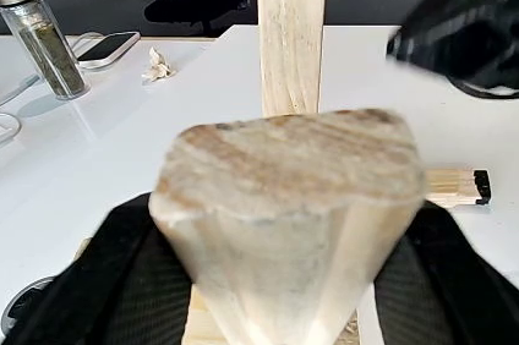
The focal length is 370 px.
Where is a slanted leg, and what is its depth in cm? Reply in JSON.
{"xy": [289, 226], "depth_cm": 6.2}
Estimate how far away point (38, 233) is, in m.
0.377
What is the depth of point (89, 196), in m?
0.411
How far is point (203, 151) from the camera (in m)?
0.072
